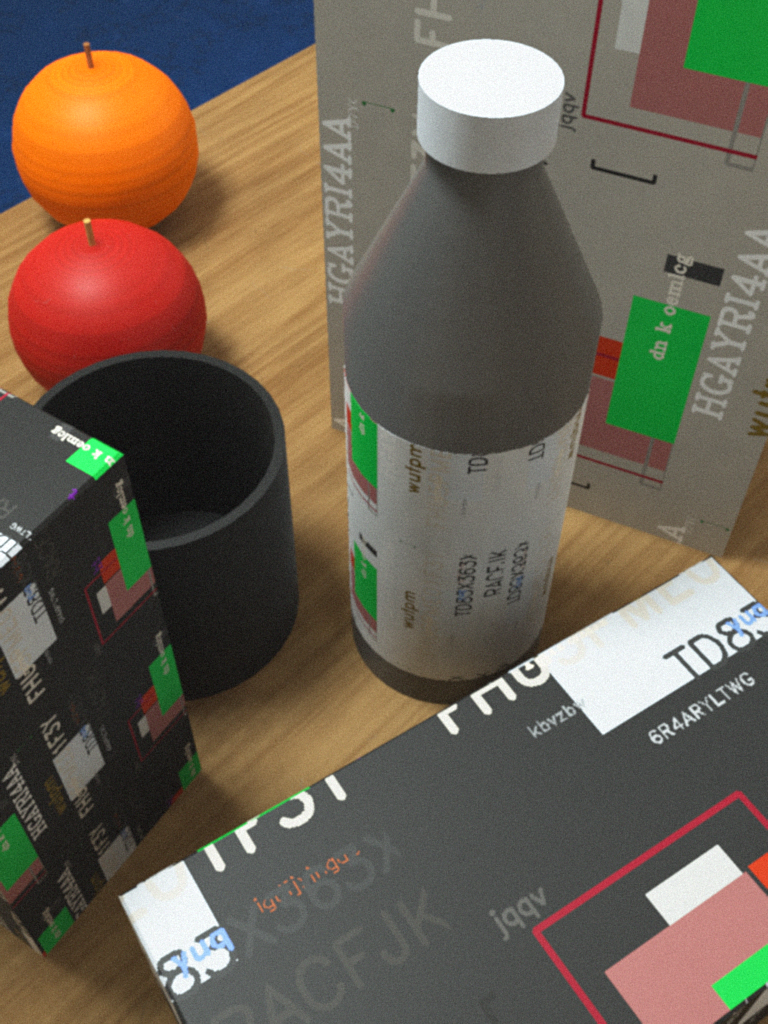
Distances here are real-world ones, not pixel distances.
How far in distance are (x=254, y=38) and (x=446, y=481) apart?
176.9 centimetres

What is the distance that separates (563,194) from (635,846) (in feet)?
0.585

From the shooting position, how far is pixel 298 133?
0.580 metres

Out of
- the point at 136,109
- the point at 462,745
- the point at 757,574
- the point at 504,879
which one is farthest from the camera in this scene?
the point at 136,109

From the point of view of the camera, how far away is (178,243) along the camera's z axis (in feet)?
1.720

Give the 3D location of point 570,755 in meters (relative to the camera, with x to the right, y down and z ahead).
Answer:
(0.047, 0.061, 0.294)

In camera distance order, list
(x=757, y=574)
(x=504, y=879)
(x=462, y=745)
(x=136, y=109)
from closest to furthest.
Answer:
(x=504, y=879) → (x=462, y=745) → (x=757, y=574) → (x=136, y=109)

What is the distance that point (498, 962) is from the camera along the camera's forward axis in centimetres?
26.1

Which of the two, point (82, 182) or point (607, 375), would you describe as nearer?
point (607, 375)

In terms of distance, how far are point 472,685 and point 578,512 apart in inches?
3.59

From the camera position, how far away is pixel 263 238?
0.527 metres

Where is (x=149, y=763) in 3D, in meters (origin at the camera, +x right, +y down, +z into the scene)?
(-0.065, 0.070, 0.326)

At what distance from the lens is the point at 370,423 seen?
29.2 cm

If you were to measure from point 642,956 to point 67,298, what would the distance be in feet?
0.926

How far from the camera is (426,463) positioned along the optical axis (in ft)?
0.945

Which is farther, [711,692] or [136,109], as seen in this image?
[136,109]

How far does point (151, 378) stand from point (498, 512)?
13.0cm

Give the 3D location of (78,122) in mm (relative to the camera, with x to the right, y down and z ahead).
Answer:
(-123, -157, 471)

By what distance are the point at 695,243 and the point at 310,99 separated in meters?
0.331

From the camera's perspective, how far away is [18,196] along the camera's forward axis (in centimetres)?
160.5

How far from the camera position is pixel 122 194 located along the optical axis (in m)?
0.485

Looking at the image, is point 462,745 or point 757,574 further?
point 757,574

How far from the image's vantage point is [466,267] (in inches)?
10.05
